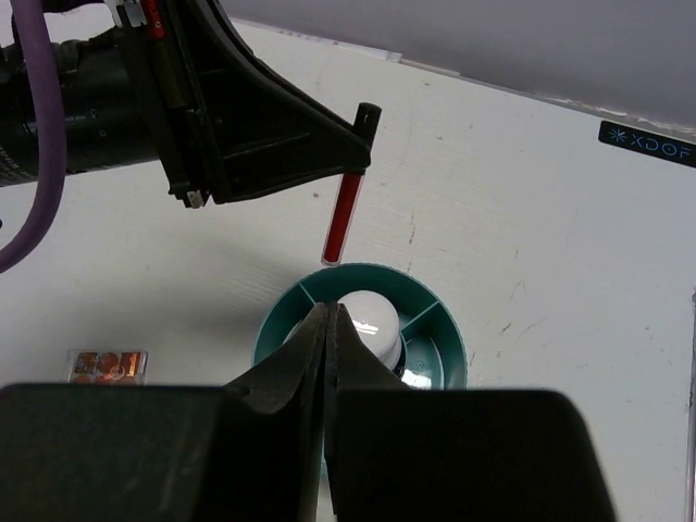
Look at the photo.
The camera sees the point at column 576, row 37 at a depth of 45.6cm.
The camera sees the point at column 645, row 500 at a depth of 33.8cm.
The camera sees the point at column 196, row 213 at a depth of 45.2cm.
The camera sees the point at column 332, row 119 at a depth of 23.2cm.
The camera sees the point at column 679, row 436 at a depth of 35.7cm.
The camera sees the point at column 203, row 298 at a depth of 41.3cm.
